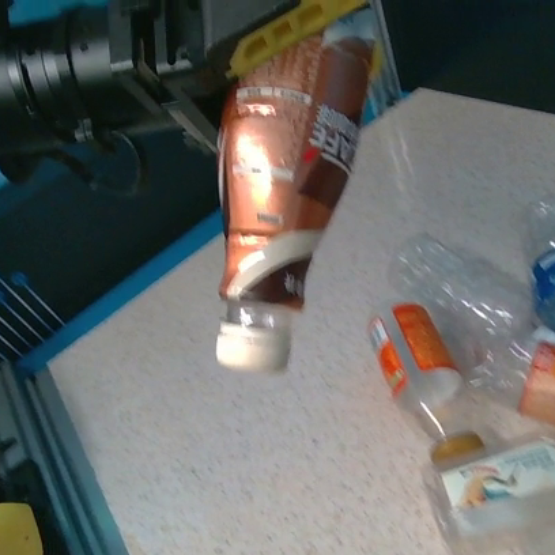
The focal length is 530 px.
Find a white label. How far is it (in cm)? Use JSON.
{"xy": [529, 469], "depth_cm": 34.0}
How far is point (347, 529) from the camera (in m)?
0.419
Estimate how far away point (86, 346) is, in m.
0.707
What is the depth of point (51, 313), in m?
0.763
